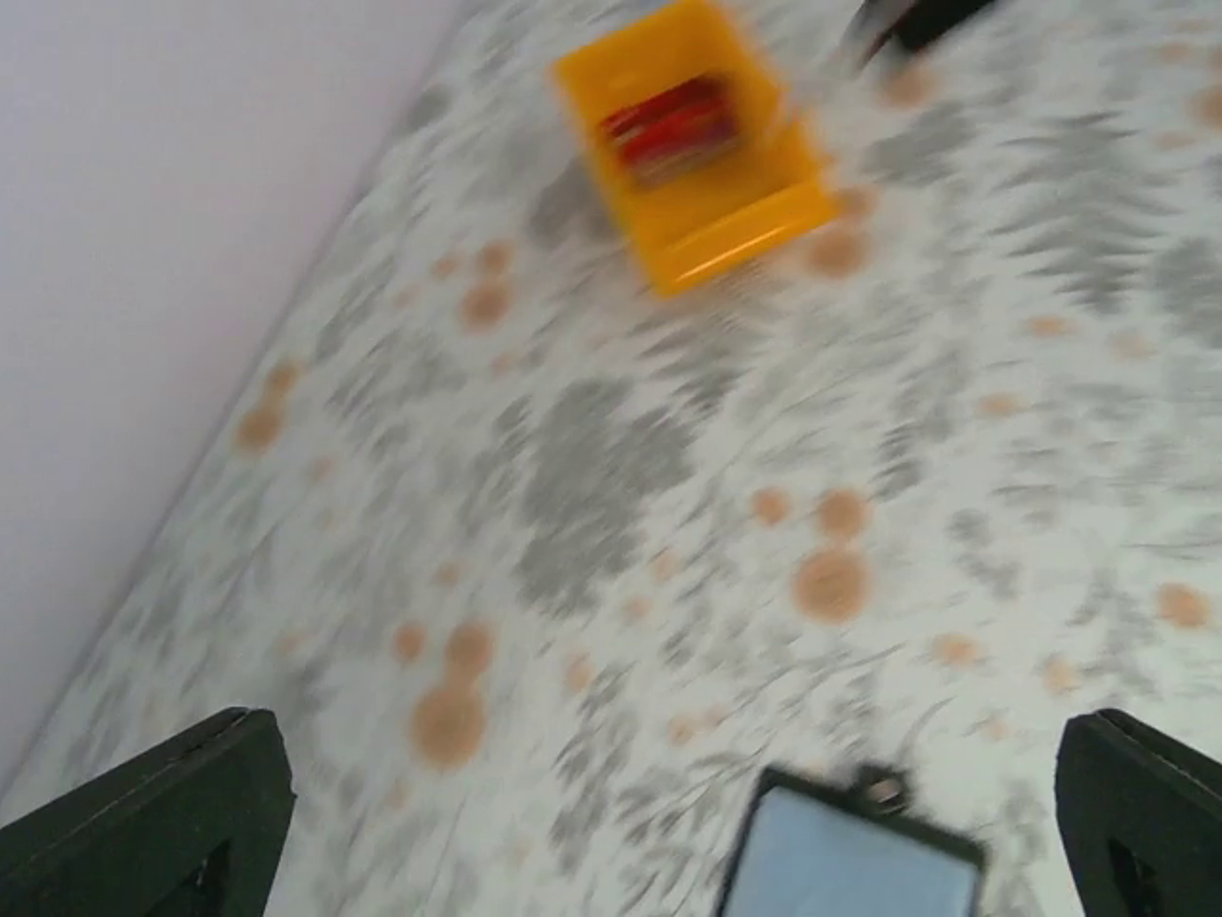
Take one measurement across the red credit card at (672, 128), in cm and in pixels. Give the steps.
Real size ~ 5.7 cm
Edges: (657, 93), (690, 167)
Size in pixels = sqrt((690 - 657)**2 + (167 - 93)**2) = 81 px
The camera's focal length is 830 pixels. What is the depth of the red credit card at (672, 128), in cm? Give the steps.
Depth = focal length * real size / size in pixels = 830 * 5.7 / 81 = 58.4 cm
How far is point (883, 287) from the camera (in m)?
0.50
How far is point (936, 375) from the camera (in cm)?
46.8
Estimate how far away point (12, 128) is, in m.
0.43
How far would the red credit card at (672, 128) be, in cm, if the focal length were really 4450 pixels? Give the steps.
Depth = focal length * real size / size in pixels = 4450 * 5.7 / 81 = 313.1 cm
